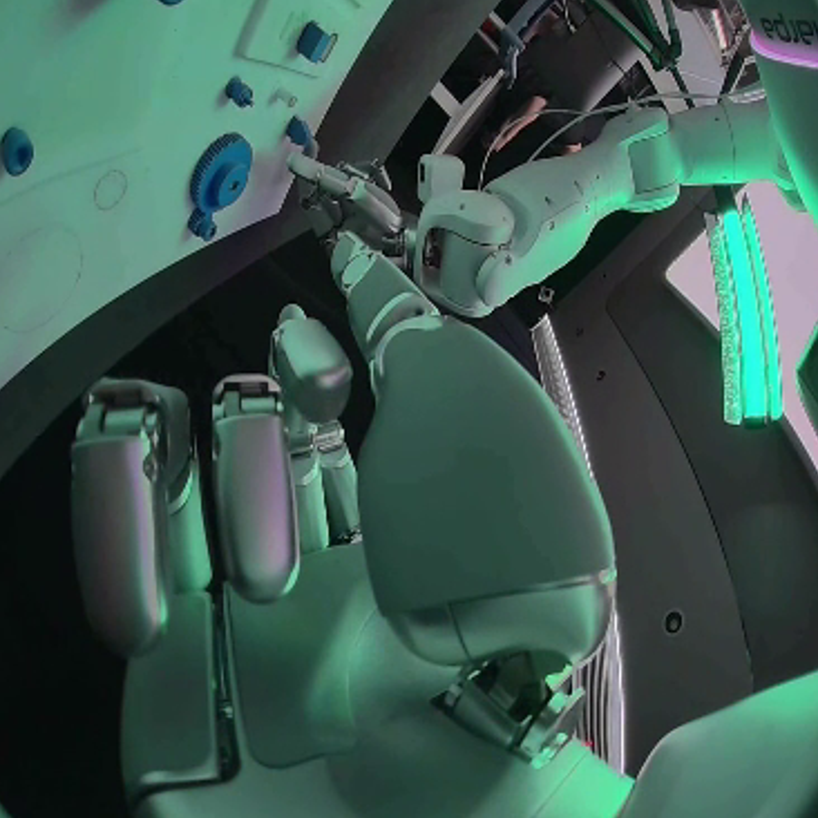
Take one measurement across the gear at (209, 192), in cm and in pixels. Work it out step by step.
Actual size ≈ 7.7 cm
Edges: (188, 225), (245, 139)
Size in pixels = √((245 − 188)² + (225 − 139)²) = 103 px
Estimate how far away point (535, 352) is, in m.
2.35
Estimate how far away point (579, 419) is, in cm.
159.2
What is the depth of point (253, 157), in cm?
24.7
